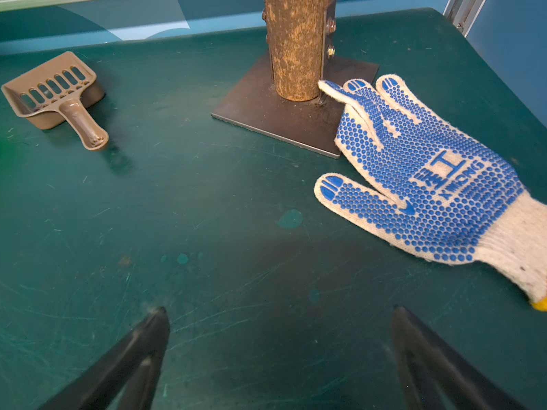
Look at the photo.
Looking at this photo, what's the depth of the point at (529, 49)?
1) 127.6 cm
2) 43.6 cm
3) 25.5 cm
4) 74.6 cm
3)
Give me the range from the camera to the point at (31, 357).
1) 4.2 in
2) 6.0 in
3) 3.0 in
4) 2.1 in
2)
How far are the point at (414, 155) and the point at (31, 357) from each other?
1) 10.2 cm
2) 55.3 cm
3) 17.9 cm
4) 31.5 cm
4)
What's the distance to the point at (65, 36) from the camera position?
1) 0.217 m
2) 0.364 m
2)
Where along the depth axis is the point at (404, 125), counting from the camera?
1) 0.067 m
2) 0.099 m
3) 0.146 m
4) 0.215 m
4)
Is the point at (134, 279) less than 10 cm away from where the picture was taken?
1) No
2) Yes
1)
